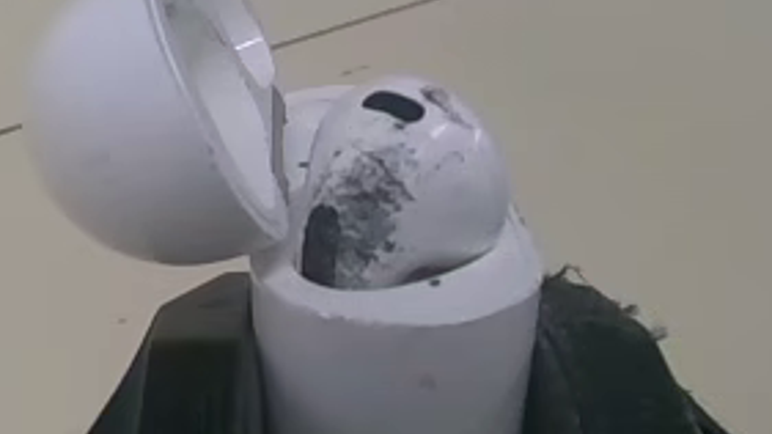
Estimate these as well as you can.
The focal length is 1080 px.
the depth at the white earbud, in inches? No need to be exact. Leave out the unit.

3

